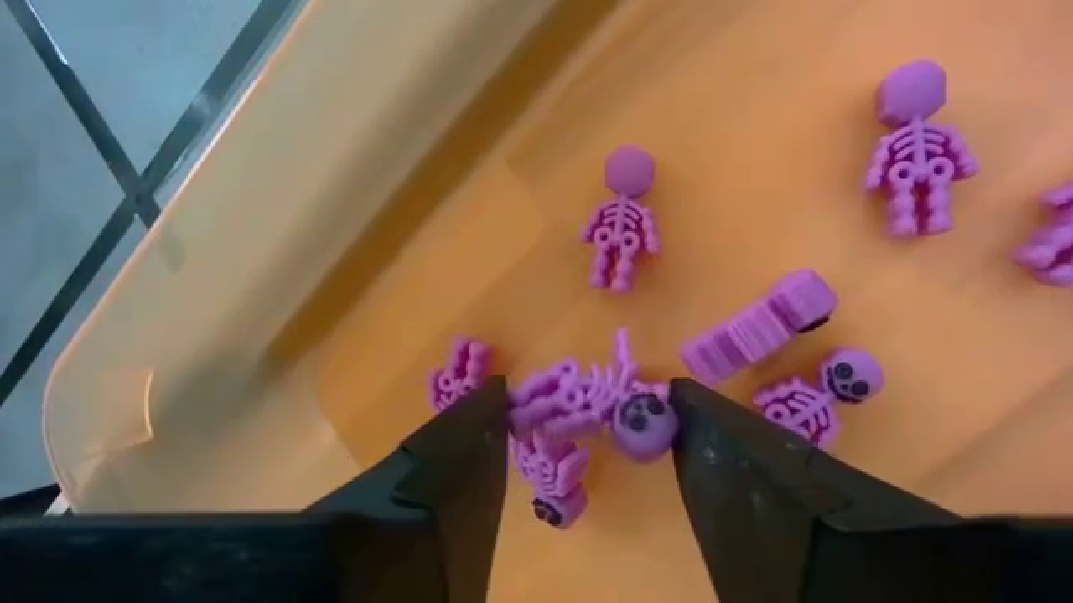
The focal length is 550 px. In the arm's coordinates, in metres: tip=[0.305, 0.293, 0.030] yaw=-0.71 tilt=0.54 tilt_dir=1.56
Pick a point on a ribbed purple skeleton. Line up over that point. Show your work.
Ribbed purple skeleton: pixel (579, 402)
Where the gripper would land: (603, 396)
Offset right in the image ≈ -0.005 m
Offset up in the image ≈ -0.002 m
Image right, in the arm's axes = (cos(yaw), sin(yaw)) = (cos(-0.71), sin(-0.71)) = (0.758, -0.652)
Image up, in the arm's axes = (-sin(yaw), cos(yaw)) = (0.652, 0.758)
Move = offset right · image right + offset up · image up = -0.005 · (0.758, -0.652) + (-0.002) · (0.652, 0.758) = (-0.005, 0.002) m
New position = tip + move = (0.305, 0.293) + (-0.005, 0.002) = (0.300, 0.295) m
Distance to move = √((-0.005)² + 0.002²) = 0.005 m
Lined up before moving (within 0.02 m)? 0.005 < 0.02, so yes
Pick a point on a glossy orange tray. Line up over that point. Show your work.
Glossy orange tray: pixel (218, 319)
Where the gripper would land: (603, 396)
Offset right in the image ≈ -0.099 m
Offset up in the image ≈ 0.018 m
Image right, in the arm's axes = (cos(yaw), sin(yaw)) = (cos(-0.71), sin(-0.71)) = (0.758, -0.652)
Image up, in the arm's axes = (-sin(yaw), cos(yaw)) = (0.652, 0.758)
Move = offset right · image right + offset up · image up = -0.099 · (0.758, -0.652) + 0.018 · (0.652, 0.758) = (-0.063, 0.078) m
New position = tip + move = (0.305, 0.293) + (-0.063, 0.078) = (0.242, 0.371) m
Distance to move = √((-0.063)² + 0.078²) = 0.100 m
Lined up before moving (within 0.02 m)? 0.100 ≥ 0.02, so no
